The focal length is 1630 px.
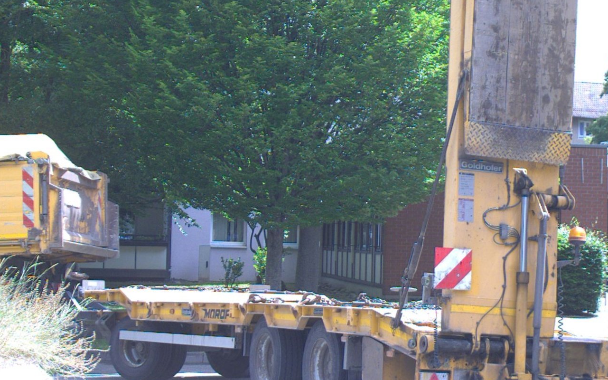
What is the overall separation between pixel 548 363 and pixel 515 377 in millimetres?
248

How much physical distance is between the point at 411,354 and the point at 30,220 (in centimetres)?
980

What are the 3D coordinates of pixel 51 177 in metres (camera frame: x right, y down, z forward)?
(-3.15, -0.16, 20.26)

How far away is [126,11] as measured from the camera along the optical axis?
82.8ft

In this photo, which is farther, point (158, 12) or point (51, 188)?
point (158, 12)

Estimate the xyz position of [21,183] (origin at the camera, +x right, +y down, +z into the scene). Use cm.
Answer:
(-352, -8, 2027)

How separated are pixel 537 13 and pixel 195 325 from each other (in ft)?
21.2

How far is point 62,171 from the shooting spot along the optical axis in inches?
787

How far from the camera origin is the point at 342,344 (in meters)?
13.0

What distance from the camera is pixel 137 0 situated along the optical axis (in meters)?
25.7

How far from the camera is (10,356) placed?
1023cm

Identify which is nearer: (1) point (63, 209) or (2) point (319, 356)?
(2) point (319, 356)

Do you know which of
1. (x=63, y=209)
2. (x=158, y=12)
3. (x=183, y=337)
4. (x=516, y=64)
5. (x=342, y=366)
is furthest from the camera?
(x=158, y=12)

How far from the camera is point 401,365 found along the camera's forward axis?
1172 cm

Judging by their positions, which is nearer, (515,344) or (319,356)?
(515,344)

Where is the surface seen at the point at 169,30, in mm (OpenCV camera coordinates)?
(-1957, -2292, 23596)

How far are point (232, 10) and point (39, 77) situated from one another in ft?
22.7

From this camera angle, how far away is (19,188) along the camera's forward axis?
20252 millimetres

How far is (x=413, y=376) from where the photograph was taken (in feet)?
38.5

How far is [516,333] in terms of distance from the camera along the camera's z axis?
36.8 ft

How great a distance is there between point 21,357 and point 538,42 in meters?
4.23

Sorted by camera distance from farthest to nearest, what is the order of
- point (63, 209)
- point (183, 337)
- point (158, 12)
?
1. point (158, 12)
2. point (63, 209)
3. point (183, 337)

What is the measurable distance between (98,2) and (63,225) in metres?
6.17
